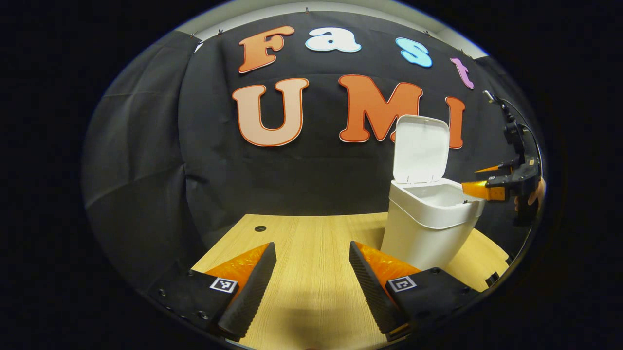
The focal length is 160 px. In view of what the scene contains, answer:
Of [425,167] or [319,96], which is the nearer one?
[425,167]

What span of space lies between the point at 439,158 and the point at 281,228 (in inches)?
24.83

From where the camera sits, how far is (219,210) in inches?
24.35

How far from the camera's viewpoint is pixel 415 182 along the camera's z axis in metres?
0.36

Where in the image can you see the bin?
[428,228]

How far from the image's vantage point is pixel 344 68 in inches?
17.15

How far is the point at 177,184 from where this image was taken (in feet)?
1.52

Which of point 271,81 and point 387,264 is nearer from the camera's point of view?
point 387,264

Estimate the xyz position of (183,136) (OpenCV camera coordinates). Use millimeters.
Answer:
(-534, -197, 472)

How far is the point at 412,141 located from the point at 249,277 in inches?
16.88

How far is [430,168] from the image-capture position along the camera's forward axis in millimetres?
346

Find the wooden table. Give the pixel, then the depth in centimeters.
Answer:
(311, 243), 50.3 centimeters

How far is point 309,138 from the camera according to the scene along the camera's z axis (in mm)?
547

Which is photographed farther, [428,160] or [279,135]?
[279,135]

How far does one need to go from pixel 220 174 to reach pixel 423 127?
73.6 cm

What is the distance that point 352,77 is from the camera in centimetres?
44.8

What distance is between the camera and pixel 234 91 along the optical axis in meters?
0.47

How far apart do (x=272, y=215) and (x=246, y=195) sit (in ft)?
0.52

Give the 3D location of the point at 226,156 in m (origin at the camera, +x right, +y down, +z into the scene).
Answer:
(-0.349, -0.100, 0.571)

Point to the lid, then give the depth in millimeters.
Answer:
(421,148), 331 millimeters
